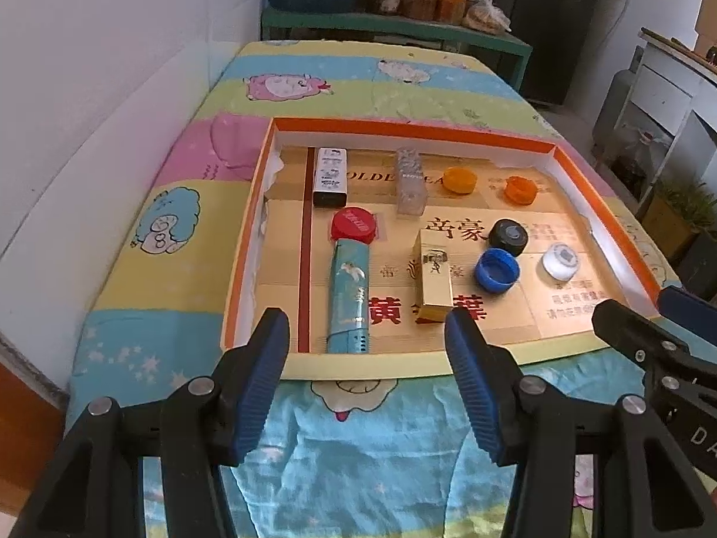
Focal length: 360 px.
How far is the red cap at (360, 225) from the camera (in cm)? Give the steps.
Real size ≈ 3.1 cm
Edges: (331, 222), (377, 227)
Size in the image = √((377 − 331)² + (227 − 222)²) = 46 px
Distance = focal length × real size ÷ size in the image = 360 × 3.1 ÷ 46 = 24.3 cm
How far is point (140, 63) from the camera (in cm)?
23.9
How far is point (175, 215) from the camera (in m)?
0.247
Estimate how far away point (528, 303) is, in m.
0.227
